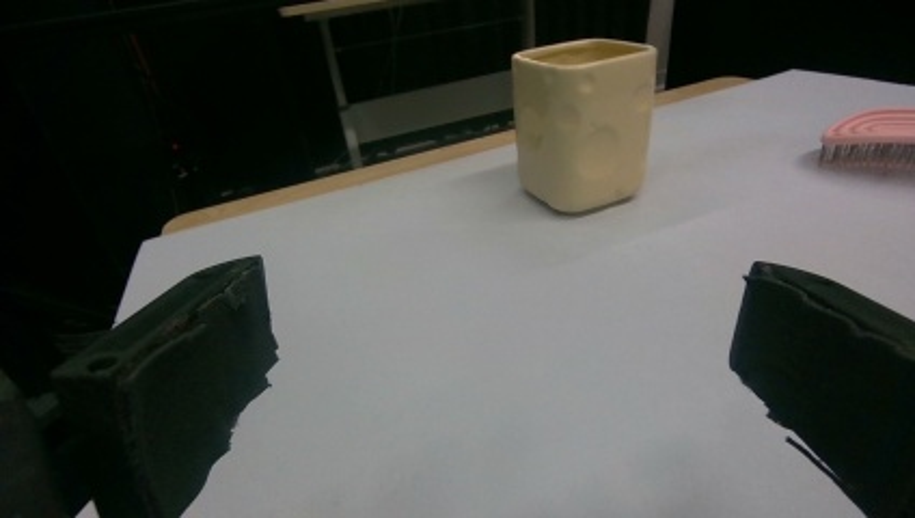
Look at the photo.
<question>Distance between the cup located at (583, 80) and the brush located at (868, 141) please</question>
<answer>247 millimetres</answer>
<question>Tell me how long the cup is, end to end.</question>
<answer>138 millimetres</answer>
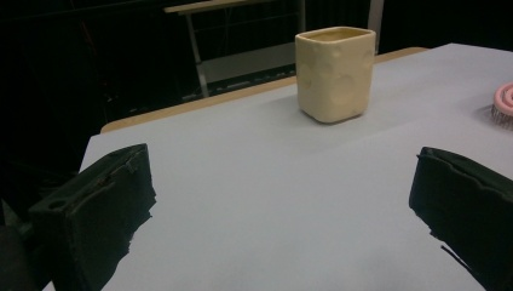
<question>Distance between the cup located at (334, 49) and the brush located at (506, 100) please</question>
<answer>215 millimetres</answer>
